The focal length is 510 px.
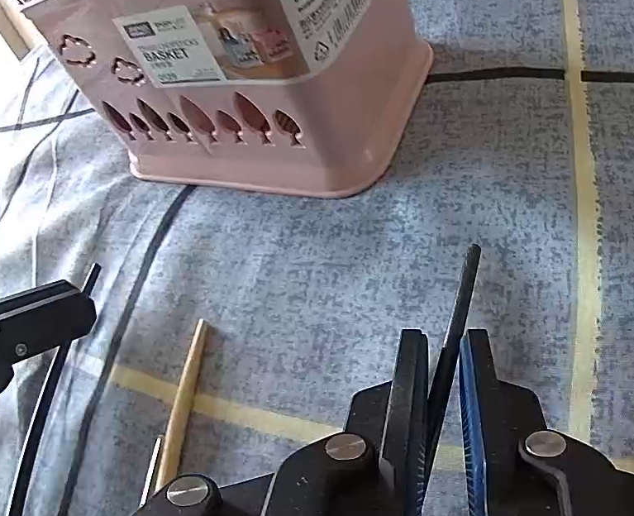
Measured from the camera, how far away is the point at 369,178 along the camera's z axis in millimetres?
192

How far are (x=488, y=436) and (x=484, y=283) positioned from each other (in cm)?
7.6

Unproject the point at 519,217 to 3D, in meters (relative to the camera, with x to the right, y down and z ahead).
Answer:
(0.066, -0.013, 0.157)

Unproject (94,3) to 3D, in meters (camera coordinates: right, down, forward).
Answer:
(-0.085, -0.086, 0.153)

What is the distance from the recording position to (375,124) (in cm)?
18.9

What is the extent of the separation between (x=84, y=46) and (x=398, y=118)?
13.6 centimetres

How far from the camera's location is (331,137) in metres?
0.178

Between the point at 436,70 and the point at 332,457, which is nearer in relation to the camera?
the point at 332,457

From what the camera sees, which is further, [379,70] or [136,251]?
[136,251]

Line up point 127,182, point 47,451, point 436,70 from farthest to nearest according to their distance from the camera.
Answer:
1. point 127,182
2. point 436,70
3. point 47,451

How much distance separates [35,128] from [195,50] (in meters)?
0.260

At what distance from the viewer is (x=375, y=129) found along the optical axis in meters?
0.190

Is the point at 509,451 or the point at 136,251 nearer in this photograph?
the point at 509,451

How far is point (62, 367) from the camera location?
201 millimetres

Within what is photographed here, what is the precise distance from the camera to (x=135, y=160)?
255mm

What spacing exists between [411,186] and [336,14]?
0.221 ft

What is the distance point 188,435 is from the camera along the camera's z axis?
0.162m

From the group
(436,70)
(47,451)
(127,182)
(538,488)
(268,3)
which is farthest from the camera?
(127,182)

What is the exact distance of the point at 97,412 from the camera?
0.594 ft

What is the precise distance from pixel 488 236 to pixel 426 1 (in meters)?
0.161

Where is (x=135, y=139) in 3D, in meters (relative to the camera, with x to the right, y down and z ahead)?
(-0.092, -0.055, 0.236)

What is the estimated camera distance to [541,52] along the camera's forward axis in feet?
0.643

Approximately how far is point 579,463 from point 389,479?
3.2cm
